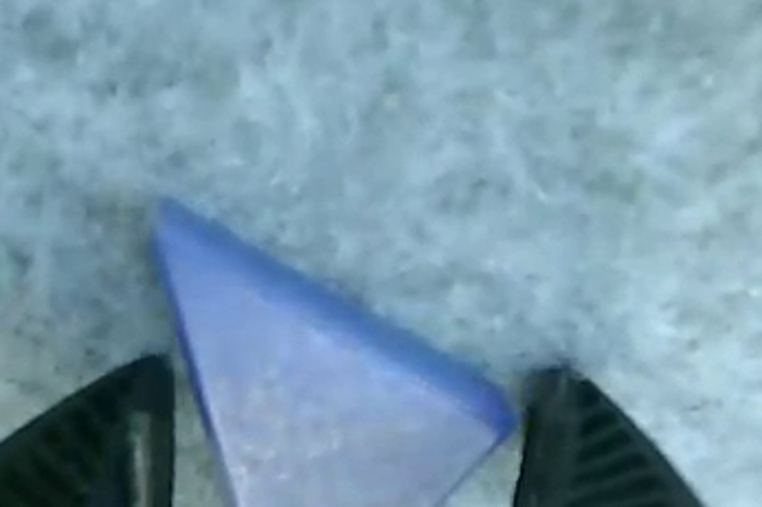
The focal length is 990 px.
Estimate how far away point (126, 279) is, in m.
0.117
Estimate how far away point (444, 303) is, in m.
0.117
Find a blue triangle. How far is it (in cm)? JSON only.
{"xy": [345, 429], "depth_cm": 10.9}
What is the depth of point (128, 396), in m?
0.112
